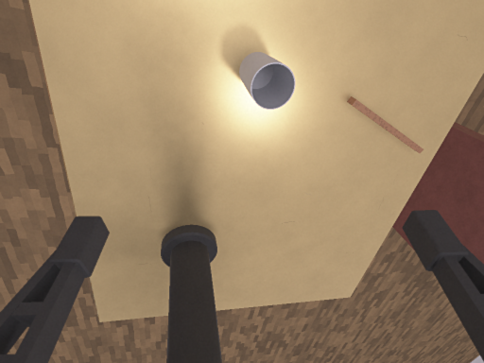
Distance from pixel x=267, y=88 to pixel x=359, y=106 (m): 0.129 m
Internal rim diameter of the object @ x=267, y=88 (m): 0.043 m
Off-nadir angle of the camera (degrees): 36°
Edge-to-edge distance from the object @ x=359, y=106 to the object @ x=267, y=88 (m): 0.111 m
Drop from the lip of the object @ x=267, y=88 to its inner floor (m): 0.065 m
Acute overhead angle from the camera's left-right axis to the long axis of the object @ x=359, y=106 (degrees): 32°
